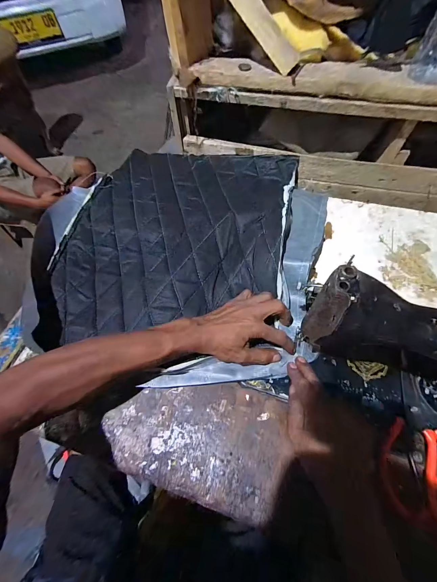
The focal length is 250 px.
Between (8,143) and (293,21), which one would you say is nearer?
(293,21)

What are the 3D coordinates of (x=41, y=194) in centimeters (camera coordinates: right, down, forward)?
(-83.4, -45.2, 118.6)

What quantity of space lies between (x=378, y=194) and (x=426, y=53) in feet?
0.823

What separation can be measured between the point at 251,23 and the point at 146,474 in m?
0.723

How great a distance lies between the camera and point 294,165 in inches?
22.81

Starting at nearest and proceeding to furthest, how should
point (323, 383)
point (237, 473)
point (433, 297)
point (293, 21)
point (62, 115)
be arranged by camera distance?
point (237, 473) → point (323, 383) → point (433, 297) → point (293, 21) → point (62, 115)

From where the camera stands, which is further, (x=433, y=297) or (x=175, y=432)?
(x=433, y=297)

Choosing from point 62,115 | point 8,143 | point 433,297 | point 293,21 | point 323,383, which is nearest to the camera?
point 323,383

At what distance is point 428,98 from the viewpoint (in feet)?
1.427

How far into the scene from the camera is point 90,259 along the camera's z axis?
1.611 ft

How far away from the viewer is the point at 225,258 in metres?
0.459

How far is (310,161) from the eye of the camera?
22.76 inches

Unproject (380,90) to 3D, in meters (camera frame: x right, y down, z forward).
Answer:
(0.282, -0.351, 0.441)

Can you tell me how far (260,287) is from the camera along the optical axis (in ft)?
1.390

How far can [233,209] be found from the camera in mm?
500

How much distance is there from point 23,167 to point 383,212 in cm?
159.0

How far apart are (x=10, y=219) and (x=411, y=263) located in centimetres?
174.9

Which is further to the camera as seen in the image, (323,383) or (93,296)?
(93,296)

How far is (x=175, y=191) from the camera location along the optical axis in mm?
566

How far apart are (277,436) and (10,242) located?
6.508ft

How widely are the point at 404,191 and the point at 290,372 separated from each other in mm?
521

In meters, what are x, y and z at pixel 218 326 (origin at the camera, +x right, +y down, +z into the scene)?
(0.000, 0.050, 0.356)

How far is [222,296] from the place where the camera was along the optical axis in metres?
0.437
